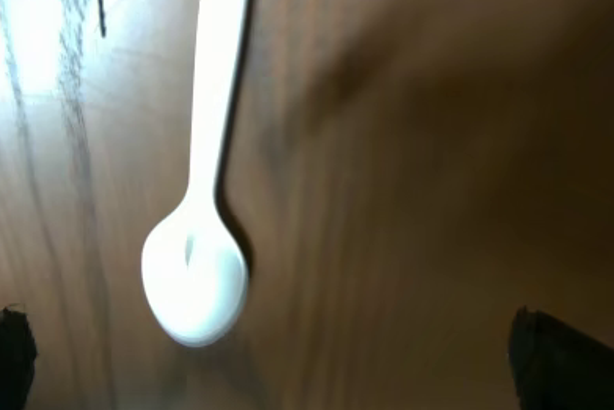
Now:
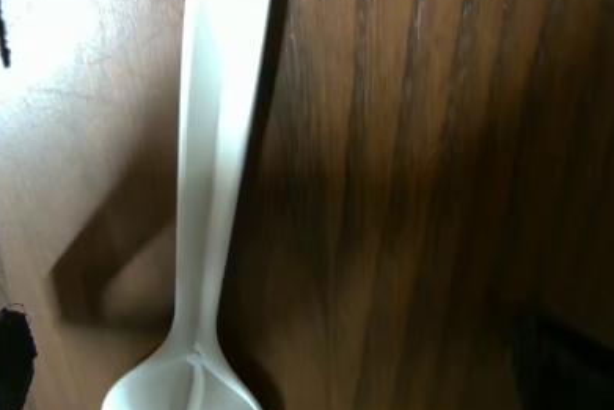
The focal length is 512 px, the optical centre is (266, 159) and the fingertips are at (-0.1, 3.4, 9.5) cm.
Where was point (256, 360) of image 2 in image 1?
[236, 216]
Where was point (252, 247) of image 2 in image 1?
[234, 143]
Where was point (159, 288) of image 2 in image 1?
[178, 169]
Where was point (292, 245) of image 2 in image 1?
[257, 143]
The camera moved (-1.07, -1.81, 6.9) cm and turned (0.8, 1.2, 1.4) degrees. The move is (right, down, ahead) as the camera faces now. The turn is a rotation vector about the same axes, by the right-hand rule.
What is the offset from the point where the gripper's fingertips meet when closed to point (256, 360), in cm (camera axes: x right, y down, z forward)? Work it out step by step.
Same point in image 1: (236, 216)
Lens distortion: small
Corrected for the turn = (236, 216) rotated by (-0.8, -1.2, -1.4) degrees = (227, 224)
Parallax in y = 224 − 360 = -136 px
Pixels from centre = 224 − 159 = 65 px
Depth = (focal length × move down − pixels from centre × move ahead) / parallax = (512 × (-1.81) − 65 × 6.9) / (-136) = (-926.72 − 448.5) / (-136) = -1375.22 / (-136) = 10.1 cm
Right of the camera = (x − centre x) × depth / focal length = (256 − 266) × 10.1 / 512 = -0.2 cm
Down from the camera = (y − centre y) × depth / focal length = (360 − 159) × 10.1 / 512 = 4.0 cm
Offset = (right, down, depth) − fingertips = (-0.2, 4.0, 10.1) − (-0.1, 3.4, 9.5) = (-0.1, 0.6, 0.6) cm
Between the fingers? yes
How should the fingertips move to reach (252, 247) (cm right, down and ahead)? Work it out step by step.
Same point in image 1: (234, 143)
Lens distortion: small
Corrected for the turn = (234, 143) rotated by (-0.8, -1.2, -1.4) degrees = (223, 151)
Parallax in y = 151 − 247 = -96 px
Pixels from centre = 151 − 159 = -8 px
Depth = (focal length × move down − pixels from centre × move ahead) / parallax = (512 × (-1.81) − (-8) × 6.9) / (-96) = (-926.72 − (-55.2)) / (-96) = -871.52 / (-96) = 9.1 cm
Right of the camera = (x − centre x) × depth / focal length = (252 − 266) × 9.1 / 512 = -0.2 cm
Down from the camera = (y − centre y) × depth / focal length = (247 − 159) × 9.1 / 512 = 1.6 cm
Offset = (right, down, depth) − fingertips = (-0.2, 1.6, 9.1) − (-0.1, 3.4, 9.5) = (-0.1, -1.8, -0.4) cm
Between the fingers? no
